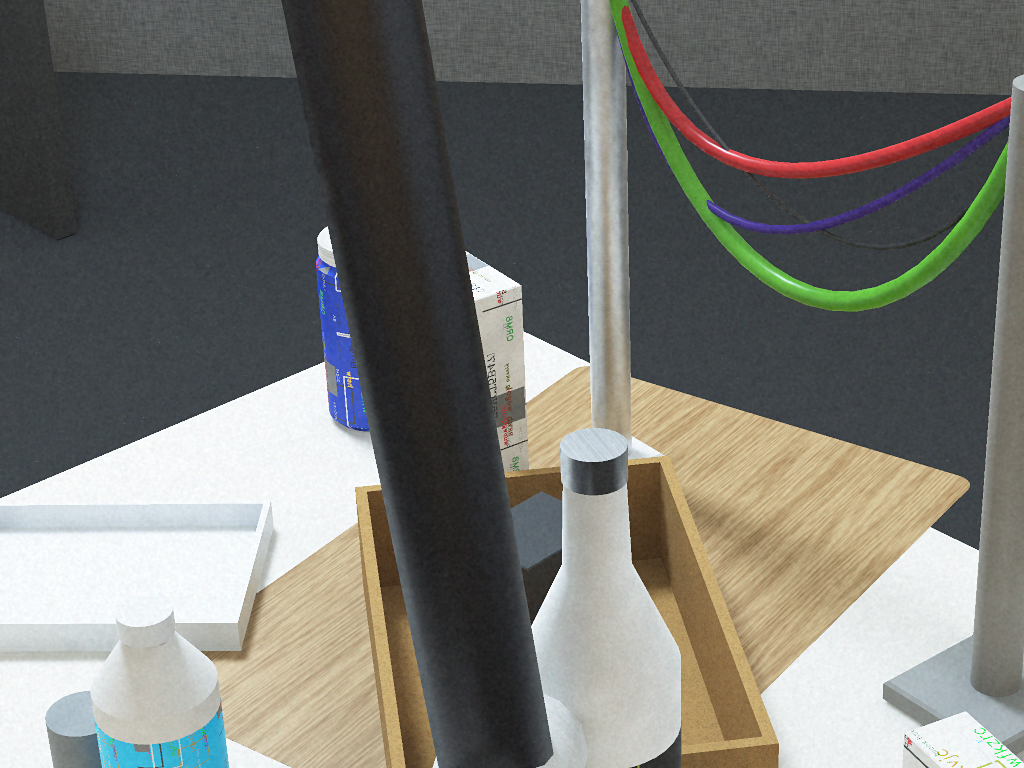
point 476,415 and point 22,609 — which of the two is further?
point 22,609

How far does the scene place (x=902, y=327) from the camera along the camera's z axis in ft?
11.183

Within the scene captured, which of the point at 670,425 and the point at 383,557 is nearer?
the point at 383,557

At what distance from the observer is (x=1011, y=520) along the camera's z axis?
1.229m

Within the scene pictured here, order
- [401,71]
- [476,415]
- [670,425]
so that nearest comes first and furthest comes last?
[401,71] → [476,415] → [670,425]

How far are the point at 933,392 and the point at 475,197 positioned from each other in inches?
39.79

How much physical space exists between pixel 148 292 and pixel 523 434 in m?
2.253

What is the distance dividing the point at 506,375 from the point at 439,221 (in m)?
0.581

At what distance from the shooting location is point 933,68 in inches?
166.38

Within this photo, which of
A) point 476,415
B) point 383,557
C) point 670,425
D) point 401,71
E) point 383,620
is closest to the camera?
point 401,71

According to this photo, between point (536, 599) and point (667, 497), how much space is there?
13.2 centimetres

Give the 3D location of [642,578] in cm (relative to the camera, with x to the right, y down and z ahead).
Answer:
(8.3, 12.4, 142.9)

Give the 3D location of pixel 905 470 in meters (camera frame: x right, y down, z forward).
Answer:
(0.271, 0.059, 1.539)

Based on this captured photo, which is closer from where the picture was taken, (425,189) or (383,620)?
(425,189)

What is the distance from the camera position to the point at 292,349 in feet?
11.233

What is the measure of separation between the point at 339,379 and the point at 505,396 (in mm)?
204

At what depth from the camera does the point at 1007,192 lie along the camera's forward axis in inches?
45.18

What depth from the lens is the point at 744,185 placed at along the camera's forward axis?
3.903 metres

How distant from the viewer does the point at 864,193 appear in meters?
3.853

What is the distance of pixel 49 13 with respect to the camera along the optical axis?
14.703ft

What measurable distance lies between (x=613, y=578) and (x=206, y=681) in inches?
10.69

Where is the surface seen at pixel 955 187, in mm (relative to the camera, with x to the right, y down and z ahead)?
(765, -339, 3860)

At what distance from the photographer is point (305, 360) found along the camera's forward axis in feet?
11.123
